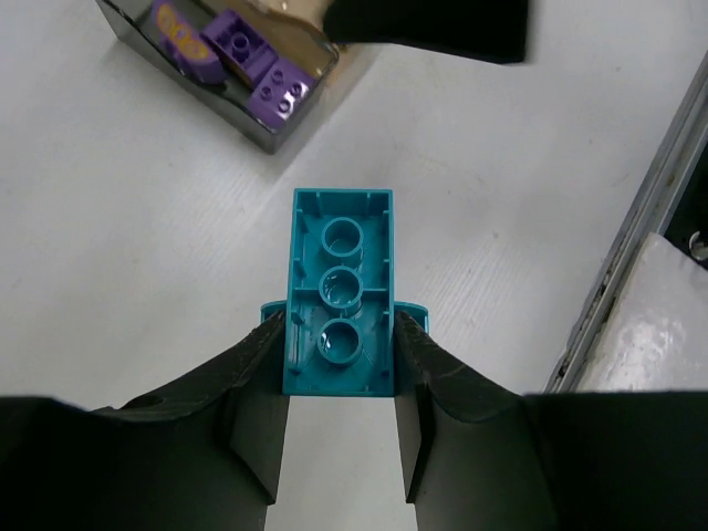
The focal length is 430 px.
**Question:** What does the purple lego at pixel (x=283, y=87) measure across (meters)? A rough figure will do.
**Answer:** I'd estimate 0.03 m.

